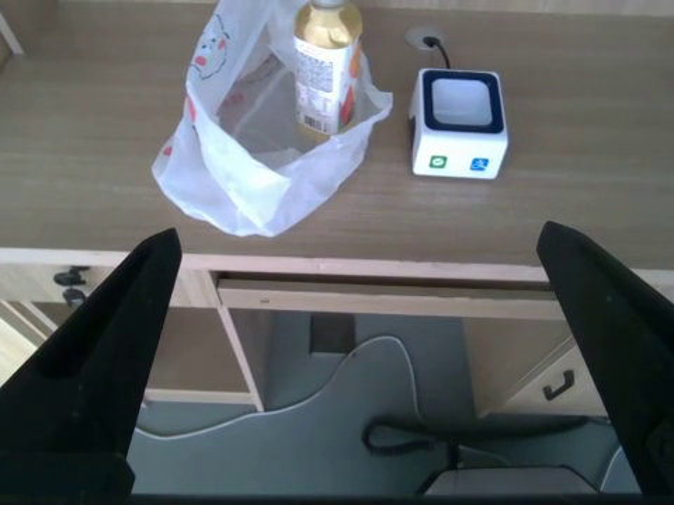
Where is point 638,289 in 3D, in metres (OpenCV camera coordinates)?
(0.061, 0.008, 0.098)

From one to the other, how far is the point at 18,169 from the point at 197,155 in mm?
226

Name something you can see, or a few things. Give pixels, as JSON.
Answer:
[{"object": "bag", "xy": [252, 140]}]

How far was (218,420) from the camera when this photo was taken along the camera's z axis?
104.6cm

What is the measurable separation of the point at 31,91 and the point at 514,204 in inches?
24.18

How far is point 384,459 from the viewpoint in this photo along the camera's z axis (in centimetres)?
101.7

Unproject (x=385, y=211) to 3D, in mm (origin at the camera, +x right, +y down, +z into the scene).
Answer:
(49, -43, 502)

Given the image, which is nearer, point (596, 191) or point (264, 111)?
point (596, 191)

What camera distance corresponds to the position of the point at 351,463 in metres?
1.008

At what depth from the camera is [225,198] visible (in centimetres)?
44.5

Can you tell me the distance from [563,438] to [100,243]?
105.6cm

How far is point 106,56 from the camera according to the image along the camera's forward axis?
2.086 ft

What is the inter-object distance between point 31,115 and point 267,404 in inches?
30.05

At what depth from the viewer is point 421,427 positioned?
105.9cm

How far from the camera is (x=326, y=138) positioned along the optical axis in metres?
0.548

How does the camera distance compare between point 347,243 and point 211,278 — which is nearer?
point 347,243

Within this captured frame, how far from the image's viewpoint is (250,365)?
0.833 meters

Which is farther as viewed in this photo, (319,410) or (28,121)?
(319,410)
